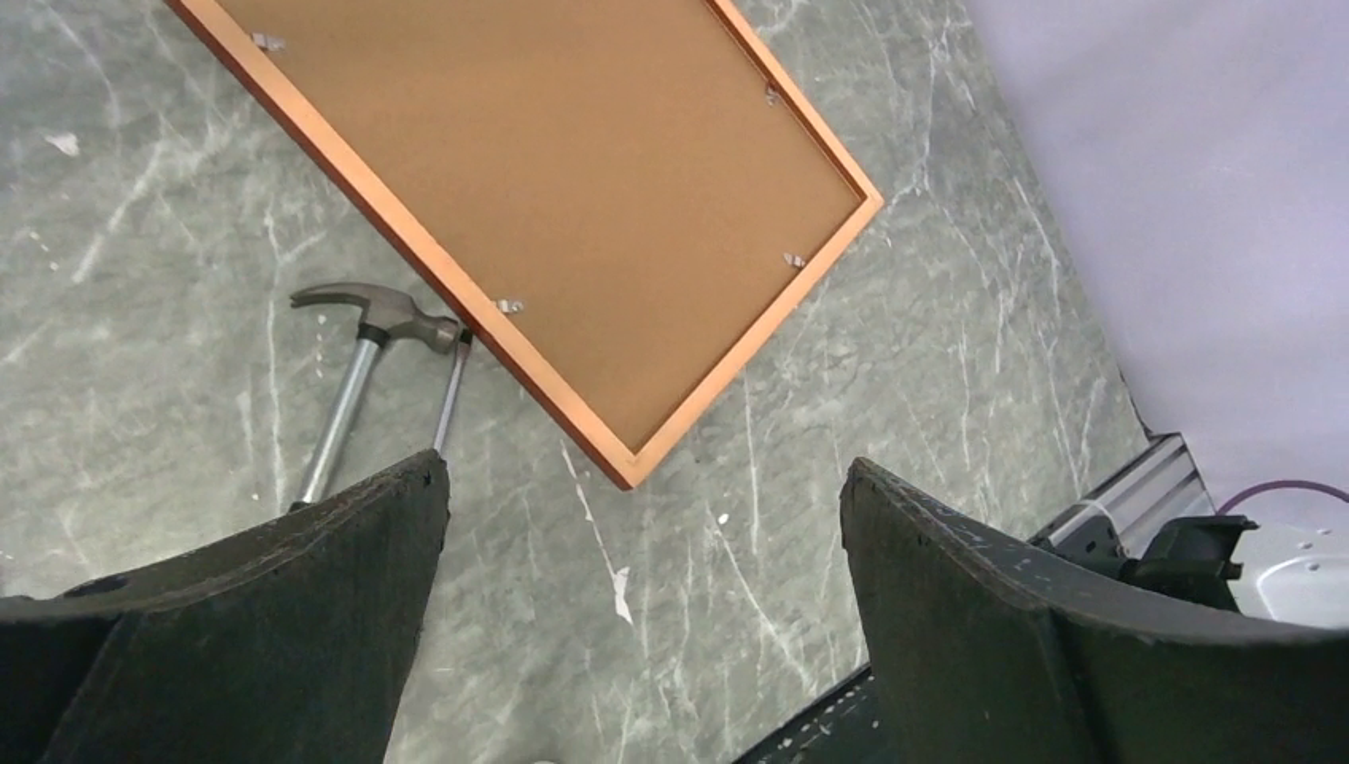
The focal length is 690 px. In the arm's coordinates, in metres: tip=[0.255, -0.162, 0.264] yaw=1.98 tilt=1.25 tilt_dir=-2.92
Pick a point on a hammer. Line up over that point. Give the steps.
Hammer: at (395, 319)
Going straight down, the gripper lands at: (433, 548)
Offset right in the picture: about -0.037 m
Offset up in the picture: about 0.114 m
Picture right, in the arm's axes = (cos(yaw), sin(yaw)) = (cos(1.98), sin(1.98)) = (-0.398, 0.917)
Picture up, in the arm's axes = (-sin(yaw), cos(yaw)) = (-0.917, -0.398)
Move = offset right * picture right + offset up * picture up = -0.037 * (-0.398, 0.917) + 0.114 * (-0.917, -0.398) = (-0.090, -0.079) m
New position = tip + move = (0.255, -0.162) + (-0.090, -0.079) = (0.165, -0.241) m
Length of the move = sqrt((-0.090)^2 + (-0.079)^2) = 0.120 m
Already lined up (within 0.02 m)? 0.120 >= 0.02, so no
